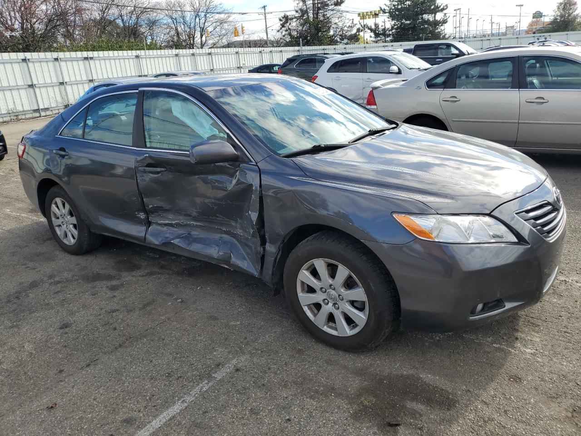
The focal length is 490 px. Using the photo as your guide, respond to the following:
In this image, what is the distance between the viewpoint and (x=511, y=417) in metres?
2.41

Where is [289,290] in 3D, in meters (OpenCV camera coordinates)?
(-0.01, 0.46, 3.14)

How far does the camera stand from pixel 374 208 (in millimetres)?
2715

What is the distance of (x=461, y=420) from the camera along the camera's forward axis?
7.90 ft

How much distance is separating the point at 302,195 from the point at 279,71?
16574 mm

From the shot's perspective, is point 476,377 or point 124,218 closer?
point 476,377

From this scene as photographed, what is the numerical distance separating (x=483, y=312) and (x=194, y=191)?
209 cm

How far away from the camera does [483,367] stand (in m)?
2.80

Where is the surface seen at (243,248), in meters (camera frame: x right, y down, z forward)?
(-0.33, 0.21, 3.43)

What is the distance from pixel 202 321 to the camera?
11.5 ft

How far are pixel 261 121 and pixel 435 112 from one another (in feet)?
14.8

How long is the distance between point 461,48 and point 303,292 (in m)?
16.4

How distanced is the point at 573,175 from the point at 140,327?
585 cm

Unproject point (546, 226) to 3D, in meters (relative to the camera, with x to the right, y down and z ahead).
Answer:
(1.46, 0.05, 2.81)

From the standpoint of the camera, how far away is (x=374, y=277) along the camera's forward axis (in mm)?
2723

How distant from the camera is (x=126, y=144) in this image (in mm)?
4039

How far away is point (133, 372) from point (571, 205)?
15.6 ft

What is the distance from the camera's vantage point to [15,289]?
4219 mm

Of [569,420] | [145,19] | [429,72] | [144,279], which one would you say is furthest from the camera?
[145,19]

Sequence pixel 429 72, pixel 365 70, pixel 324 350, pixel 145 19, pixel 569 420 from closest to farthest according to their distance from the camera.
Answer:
pixel 569 420 < pixel 324 350 < pixel 429 72 < pixel 365 70 < pixel 145 19

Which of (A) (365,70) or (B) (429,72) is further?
(A) (365,70)

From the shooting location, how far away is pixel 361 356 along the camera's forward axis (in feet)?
9.74
